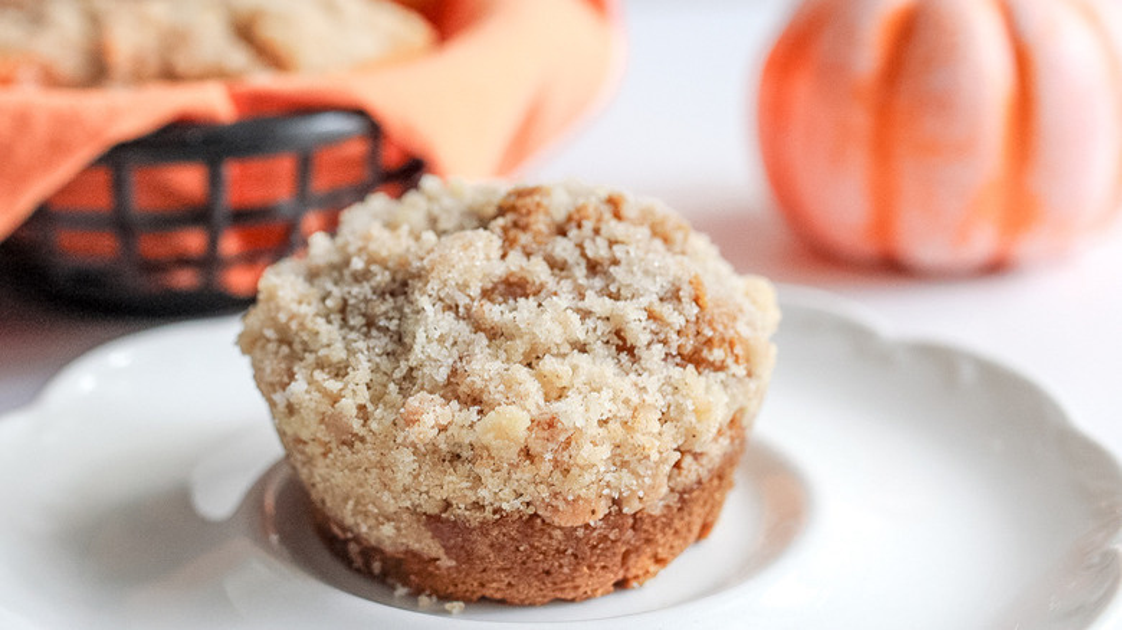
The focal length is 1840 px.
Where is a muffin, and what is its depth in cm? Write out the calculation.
Pixel: (511, 384)
Opposite edges: (256, 376), (761, 393)
Size in the image = √((761 − 256)² + (393 − 376)²) = 505 px
True size ≈ 7.0 cm
Depth = focal length × true size / size in the image = 1840 × 7.0 / 505 = 25.5 cm
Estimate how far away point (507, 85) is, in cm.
37.3
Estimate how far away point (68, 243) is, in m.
0.342
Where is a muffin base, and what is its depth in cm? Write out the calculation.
Pixel: (547, 548)
Opposite edges: (340, 557), (715, 522)
Size in the image = √((715 − 340)² + (557 − 522)²) = 377 px
True size ≈ 5.2 cm
Depth = focal length × true size / size in the image = 1840 × 5.2 / 377 = 25.4 cm
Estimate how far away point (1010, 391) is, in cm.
29.4
